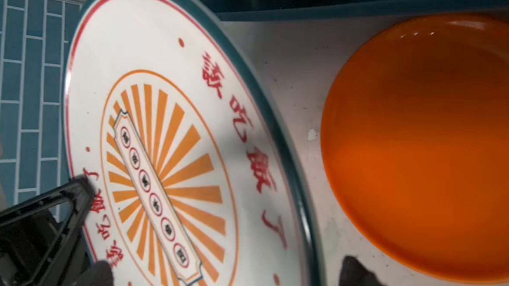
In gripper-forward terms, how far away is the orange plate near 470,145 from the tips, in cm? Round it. 8 cm
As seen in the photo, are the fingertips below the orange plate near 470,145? yes
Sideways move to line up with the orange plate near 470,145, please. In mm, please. 152 mm right
